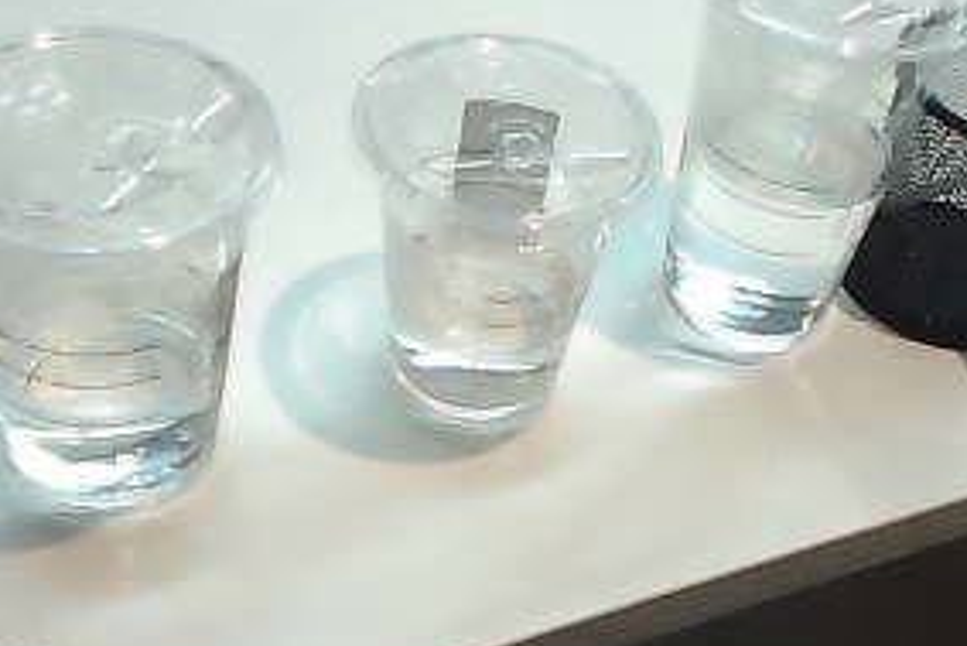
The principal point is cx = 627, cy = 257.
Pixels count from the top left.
[request] With axes x right, y down, z forward, give the vector in centimeters that goes from the camera to the small cup.
[reply] (-3.7, -0.6, 45.7)
